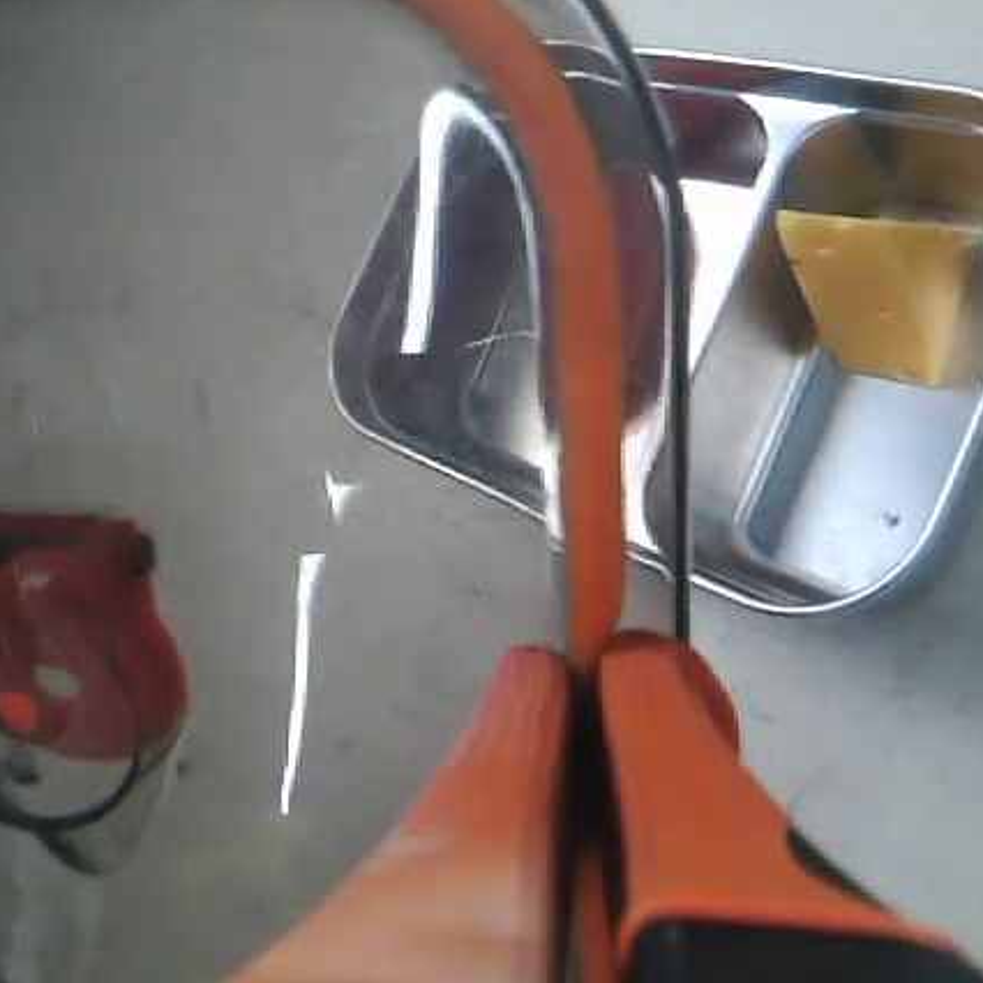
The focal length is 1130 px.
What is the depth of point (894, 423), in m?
0.350
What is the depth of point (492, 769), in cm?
9.0
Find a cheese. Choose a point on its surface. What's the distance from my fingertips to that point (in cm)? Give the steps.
Where the fingertips would meet: pixel (595, 740), depth ≈ 12.0 cm
Cheese: pixel (878, 280), depth ≈ 32.4 cm
Ahead = object depth − fingertip depth = 32.4 − 12.0 = 20.4 cm
Right of the fingertips ≈ 8.3 cm
Down from the fingertips ≈ -7.4 cm
Straight-line distance = √(ahead² + right² + down²) = √(20.4² + 8.3² + (-7.4)²) = 23.2 cm
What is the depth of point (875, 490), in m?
0.346
